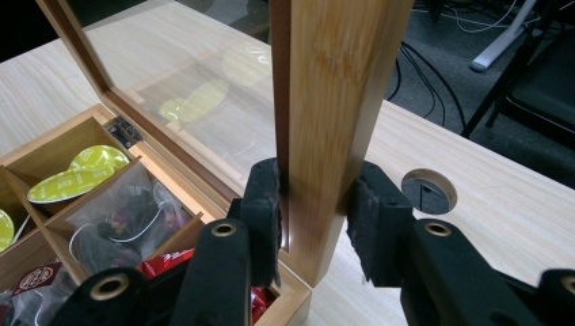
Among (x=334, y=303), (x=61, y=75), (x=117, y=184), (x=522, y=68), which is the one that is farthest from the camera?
(x=522, y=68)

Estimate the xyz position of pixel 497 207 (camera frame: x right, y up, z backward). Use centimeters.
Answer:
(18.8, -4.0, -26.2)

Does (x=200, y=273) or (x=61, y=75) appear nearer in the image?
(x=200, y=273)

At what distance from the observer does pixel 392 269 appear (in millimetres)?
76

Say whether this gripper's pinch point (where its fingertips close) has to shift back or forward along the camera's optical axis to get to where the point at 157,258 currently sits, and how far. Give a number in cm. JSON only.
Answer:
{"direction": "forward", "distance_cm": 5.3}

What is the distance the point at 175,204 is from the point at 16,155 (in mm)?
130

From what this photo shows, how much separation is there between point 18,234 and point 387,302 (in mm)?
259

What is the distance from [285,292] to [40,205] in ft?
0.554

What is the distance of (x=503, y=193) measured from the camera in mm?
270

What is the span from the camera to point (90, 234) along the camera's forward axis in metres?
0.179

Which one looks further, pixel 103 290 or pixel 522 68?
pixel 522 68

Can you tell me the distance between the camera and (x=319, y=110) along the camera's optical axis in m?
0.068

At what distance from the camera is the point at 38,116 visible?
0.348 metres

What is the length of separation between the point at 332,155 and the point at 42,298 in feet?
0.601

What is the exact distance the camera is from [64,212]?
18.4 centimetres

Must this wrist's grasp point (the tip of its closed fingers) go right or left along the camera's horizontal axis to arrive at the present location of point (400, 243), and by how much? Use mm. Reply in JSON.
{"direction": "right", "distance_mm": 20}

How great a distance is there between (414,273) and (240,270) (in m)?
0.040

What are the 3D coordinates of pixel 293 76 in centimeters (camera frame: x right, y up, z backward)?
(0.2, 1.9, -6.7)

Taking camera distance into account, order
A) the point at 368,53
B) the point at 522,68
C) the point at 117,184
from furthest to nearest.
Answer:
1. the point at 522,68
2. the point at 117,184
3. the point at 368,53

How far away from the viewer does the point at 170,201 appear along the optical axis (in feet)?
0.641

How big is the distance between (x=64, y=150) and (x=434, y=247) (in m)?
0.272

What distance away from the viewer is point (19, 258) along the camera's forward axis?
176 millimetres

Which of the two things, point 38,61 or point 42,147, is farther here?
point 38,61

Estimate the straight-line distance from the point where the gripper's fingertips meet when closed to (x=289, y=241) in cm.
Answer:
3.3

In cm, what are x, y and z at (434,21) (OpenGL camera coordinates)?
(70.0, 67.1, -138.8)

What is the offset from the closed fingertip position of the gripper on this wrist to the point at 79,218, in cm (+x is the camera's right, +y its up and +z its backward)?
(-13.5, -2.7, -6.5)

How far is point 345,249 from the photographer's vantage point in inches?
9.57
